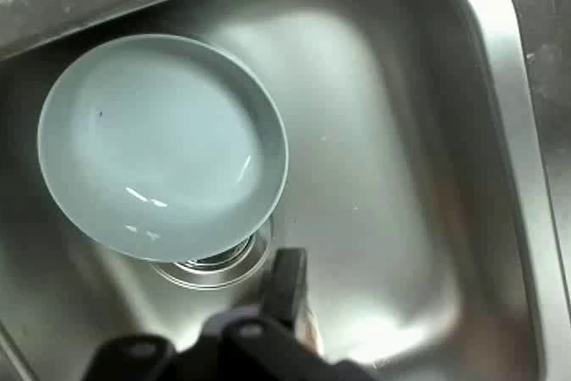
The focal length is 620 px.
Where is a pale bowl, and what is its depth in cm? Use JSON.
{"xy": [161, 149], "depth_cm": 52.6}
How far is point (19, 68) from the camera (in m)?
0.473
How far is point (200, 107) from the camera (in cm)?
51.9
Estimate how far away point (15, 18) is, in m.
0.353
